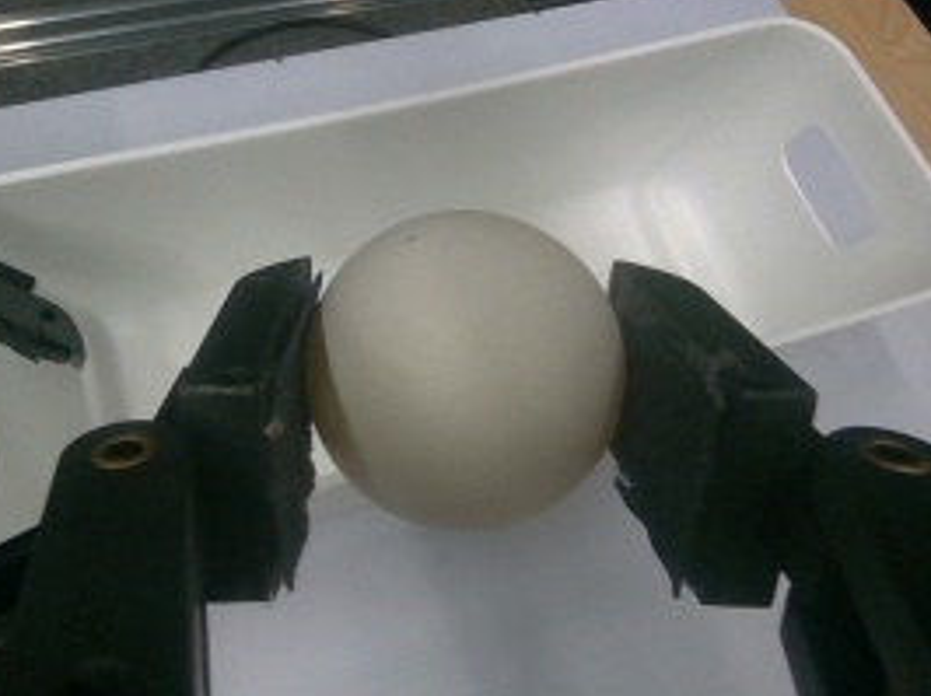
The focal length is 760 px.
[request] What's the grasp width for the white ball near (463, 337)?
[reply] 1.5 inches
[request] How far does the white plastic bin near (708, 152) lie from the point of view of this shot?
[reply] 11.4 inches
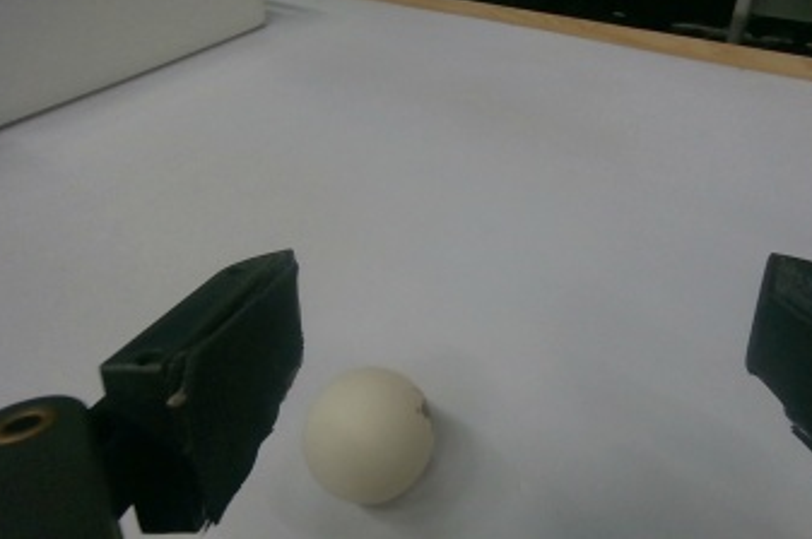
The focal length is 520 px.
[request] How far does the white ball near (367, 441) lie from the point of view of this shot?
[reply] 6.0 inches
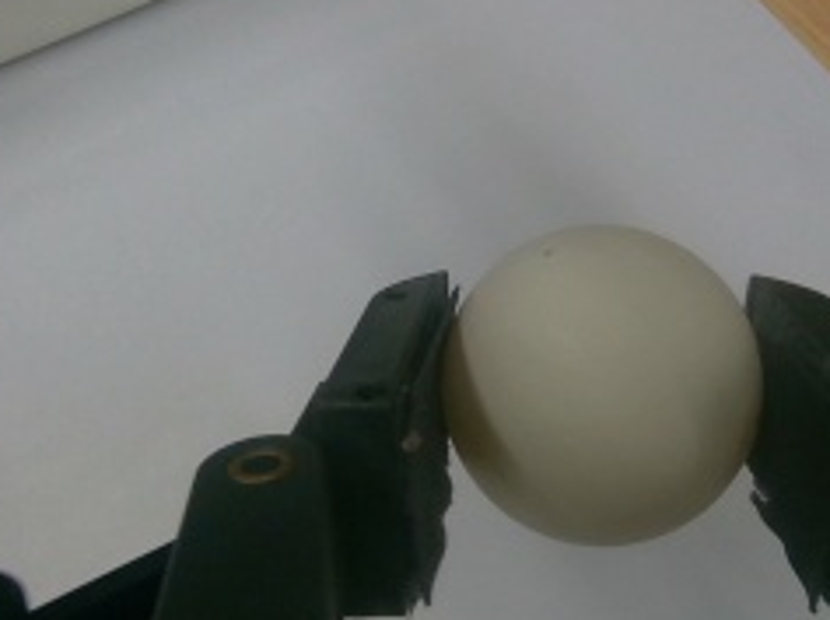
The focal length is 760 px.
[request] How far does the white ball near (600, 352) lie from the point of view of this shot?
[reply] 3.3 inches
